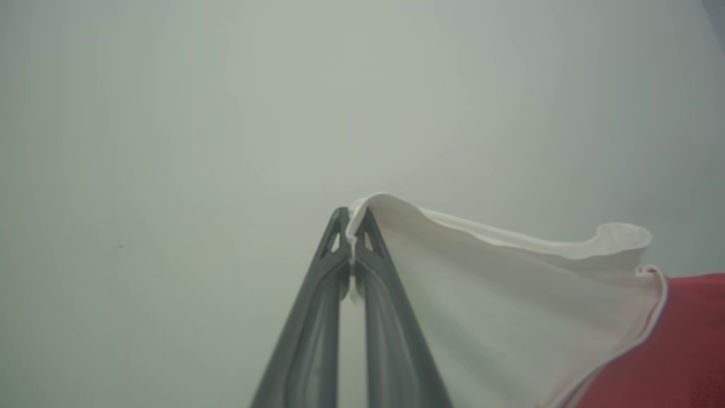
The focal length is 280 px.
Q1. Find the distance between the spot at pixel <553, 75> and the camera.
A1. 0.491 m

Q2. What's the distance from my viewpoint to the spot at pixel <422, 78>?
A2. 0.476 m

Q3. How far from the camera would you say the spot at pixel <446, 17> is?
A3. 0.486 m

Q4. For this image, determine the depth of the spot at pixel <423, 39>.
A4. 0.479 m

